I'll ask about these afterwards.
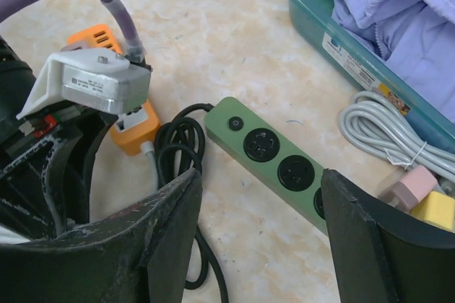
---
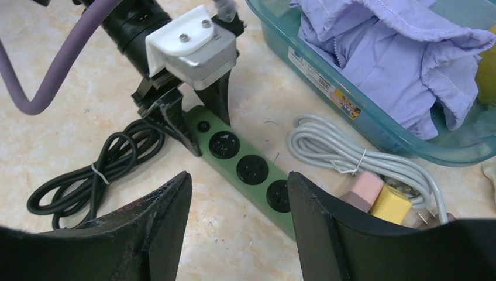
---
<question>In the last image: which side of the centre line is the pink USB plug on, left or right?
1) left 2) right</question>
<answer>2) right</answer>
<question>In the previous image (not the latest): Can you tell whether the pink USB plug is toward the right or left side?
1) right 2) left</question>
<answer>1) right</answer>
